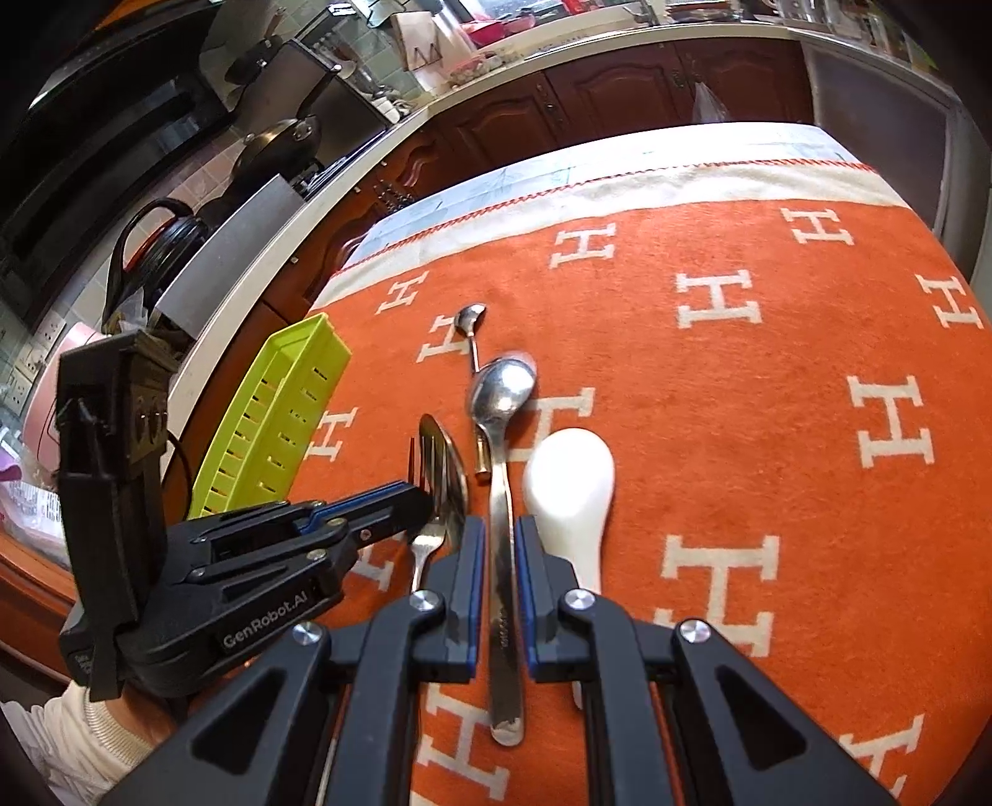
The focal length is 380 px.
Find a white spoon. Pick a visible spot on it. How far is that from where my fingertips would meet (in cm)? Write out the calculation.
Where the fingertips would meet: pixel (500, 532), depth ≈ 12.9 cm
White spoon: pixel (570, 471), depth ≈ 15.0 cm
Forward = object depth - fingertip depth = 15.0 - 12.9 = 2.1 cm
Right of the fingertips ≈ 2.8 cm
Down from the fingertips ≈ -1.9 cm
Total distance = sqrt(forward^2 + right^2 + down^2) = sqrt(2.1^2 + 2.8^2 + (-1.9)^2) = 4.0 cm
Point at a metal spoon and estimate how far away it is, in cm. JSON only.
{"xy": [501, 387], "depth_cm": 19.7}
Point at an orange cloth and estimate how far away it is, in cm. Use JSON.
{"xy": [731, 426], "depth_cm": 13.8}
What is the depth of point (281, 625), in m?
0.09
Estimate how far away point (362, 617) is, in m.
0.18
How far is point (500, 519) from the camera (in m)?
0.16
